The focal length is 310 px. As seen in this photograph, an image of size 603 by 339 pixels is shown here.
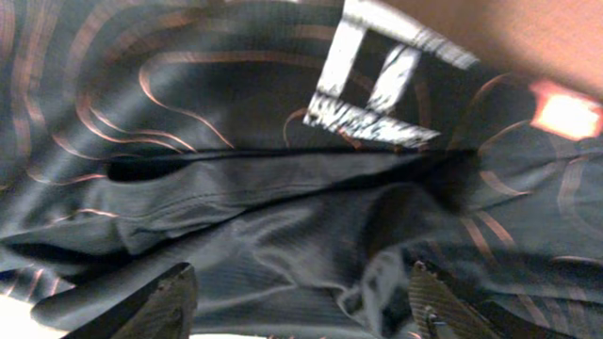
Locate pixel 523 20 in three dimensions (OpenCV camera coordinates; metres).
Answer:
(0.092, -0.063, 0.126)

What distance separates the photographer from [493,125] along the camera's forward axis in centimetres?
14.0

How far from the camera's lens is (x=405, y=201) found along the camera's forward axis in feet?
0.496

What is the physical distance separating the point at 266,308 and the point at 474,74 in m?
0.155

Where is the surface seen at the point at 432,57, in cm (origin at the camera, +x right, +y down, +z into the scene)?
(5.6, -4.8, 13.1)

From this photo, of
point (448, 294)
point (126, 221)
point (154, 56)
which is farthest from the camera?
point (126, 221)

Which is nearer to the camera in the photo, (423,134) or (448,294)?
(448,294)

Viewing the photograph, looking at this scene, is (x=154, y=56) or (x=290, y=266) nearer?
(x=154, y=56)

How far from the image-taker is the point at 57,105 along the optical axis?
13.7 cm

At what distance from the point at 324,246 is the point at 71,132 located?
0.131m

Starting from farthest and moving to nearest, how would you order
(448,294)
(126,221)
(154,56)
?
1. (126,221)
2. (154,56)
3. (448,294)

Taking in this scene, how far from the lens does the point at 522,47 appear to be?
0.129m

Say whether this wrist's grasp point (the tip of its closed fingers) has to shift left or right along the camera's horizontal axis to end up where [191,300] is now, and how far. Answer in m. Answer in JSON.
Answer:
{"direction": "left", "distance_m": 0.034}

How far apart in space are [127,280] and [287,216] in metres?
0.090

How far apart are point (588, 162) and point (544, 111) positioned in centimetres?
3.6

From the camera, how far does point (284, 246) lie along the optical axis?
0.155m

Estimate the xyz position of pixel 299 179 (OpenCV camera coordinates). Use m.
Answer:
(-0.002, 0.005, 0.151)

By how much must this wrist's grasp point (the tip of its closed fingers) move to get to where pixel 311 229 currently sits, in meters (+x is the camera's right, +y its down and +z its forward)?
(0.005, -0.004, 0.059)

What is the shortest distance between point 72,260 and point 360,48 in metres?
0.181

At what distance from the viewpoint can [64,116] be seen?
137 mm

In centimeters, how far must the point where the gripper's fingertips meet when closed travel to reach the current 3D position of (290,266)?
6.5

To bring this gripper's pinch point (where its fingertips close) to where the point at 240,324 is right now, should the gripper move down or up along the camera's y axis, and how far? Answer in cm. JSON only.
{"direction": "down", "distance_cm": 5.2}

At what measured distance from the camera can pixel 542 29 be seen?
5.01 inches

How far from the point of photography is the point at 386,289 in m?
0.158

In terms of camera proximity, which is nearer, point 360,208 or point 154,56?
point 154,56

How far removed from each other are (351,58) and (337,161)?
0.047m

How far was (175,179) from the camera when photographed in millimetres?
147
